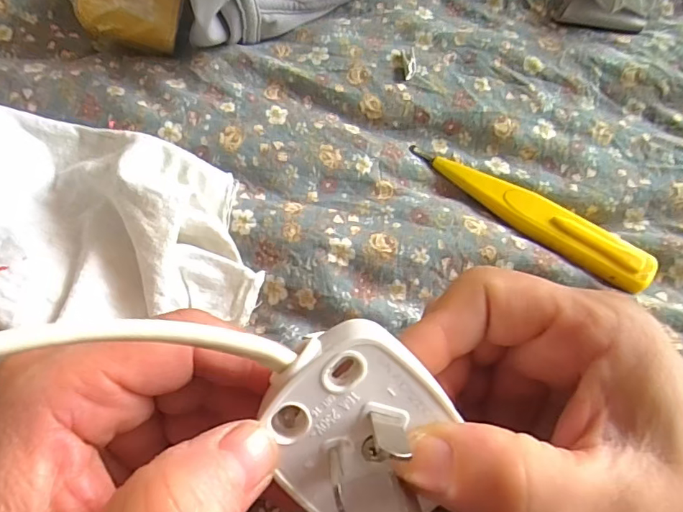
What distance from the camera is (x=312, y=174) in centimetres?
24.1

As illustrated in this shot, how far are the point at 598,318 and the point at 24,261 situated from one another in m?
0.218

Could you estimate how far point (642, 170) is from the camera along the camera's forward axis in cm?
24.8

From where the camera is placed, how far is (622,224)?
0.244 meters

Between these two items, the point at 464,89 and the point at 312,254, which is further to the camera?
the point at 464,89

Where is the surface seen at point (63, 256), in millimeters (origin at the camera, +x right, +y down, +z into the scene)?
(-121, 0, 213)

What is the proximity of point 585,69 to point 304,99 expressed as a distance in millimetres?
153

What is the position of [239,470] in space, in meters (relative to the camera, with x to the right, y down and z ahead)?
(-0.023, 0.049, 0.112)

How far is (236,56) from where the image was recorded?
0.266 m

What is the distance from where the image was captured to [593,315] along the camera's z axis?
0.447 ft

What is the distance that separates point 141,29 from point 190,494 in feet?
0.789

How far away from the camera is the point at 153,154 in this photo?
0.222 metres

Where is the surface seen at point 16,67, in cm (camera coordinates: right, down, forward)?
(-16.8, -9.7, 25.3)

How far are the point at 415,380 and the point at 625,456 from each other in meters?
0.054

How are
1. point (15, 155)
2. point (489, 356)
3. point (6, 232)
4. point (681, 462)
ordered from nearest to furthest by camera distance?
point (681, 462), point (489, 356), point (6, 232), point (15, 155)

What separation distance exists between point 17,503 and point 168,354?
4.4 centimetres

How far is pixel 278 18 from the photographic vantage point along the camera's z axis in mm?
272

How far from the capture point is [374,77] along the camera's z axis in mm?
261

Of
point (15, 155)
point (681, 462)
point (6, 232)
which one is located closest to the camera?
point (681, 462)

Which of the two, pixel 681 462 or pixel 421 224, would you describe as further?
pixel 421 224

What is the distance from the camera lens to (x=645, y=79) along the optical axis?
10.39 inches

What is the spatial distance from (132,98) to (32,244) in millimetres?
90

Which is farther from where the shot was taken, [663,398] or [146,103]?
[146,103]
